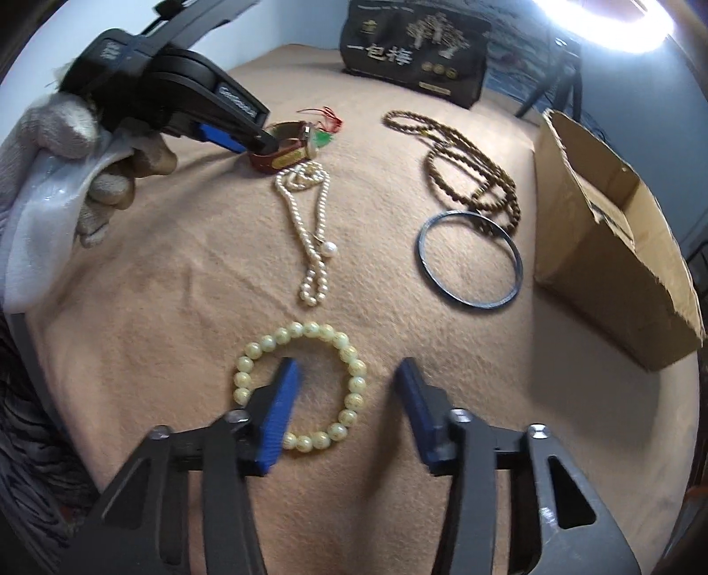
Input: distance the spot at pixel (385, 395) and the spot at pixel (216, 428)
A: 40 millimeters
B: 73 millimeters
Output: B
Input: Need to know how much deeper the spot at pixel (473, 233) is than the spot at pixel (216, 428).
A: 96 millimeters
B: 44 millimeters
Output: A
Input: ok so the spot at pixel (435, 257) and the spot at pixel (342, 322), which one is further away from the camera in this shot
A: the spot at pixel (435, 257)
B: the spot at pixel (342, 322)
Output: A
